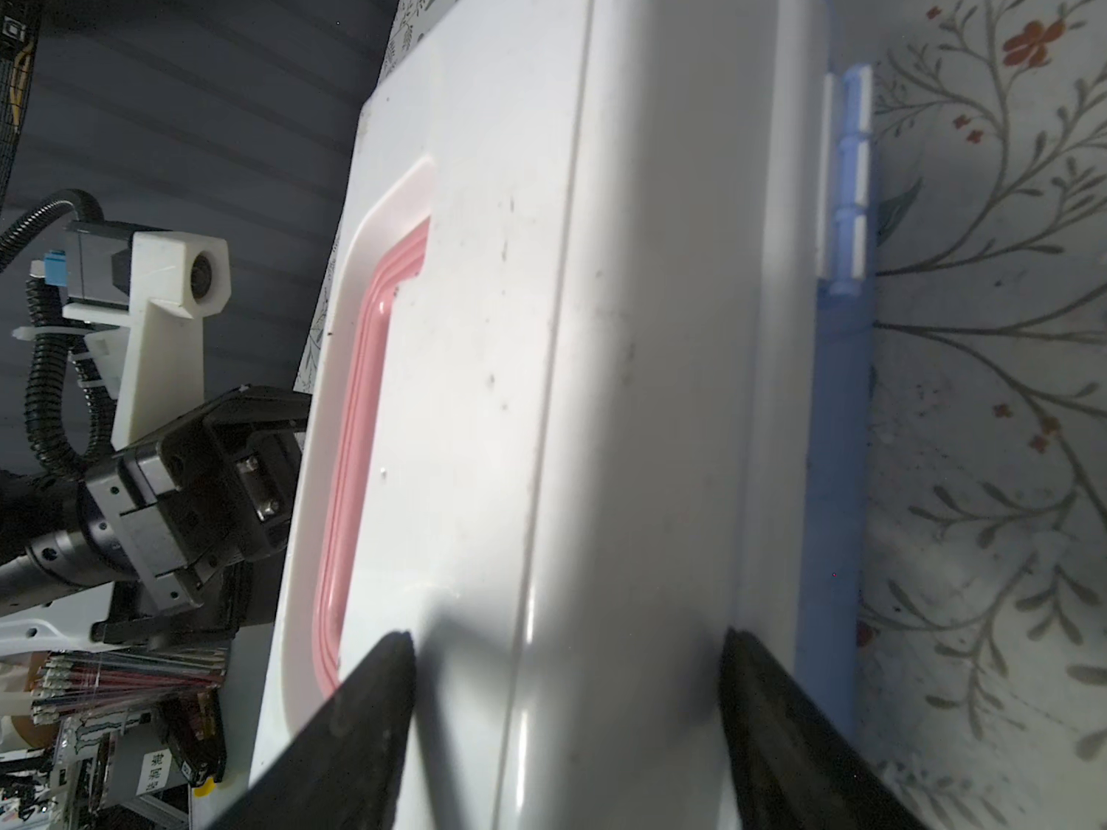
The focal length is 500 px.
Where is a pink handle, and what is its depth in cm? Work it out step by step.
Location: (370, 324)
Edge pixels: (315, 669), (401, 241)
Apparent size = √((401 − 315)² + (669 − 241)²) = 437 px
Actual size ≈ 12.7 cm
Distance from the camera = focal length × actual size / apparent size = 500 × 12.7 / 437 = 14.5 cm
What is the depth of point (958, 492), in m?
0.139
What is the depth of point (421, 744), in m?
0.087
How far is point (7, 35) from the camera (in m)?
0.358
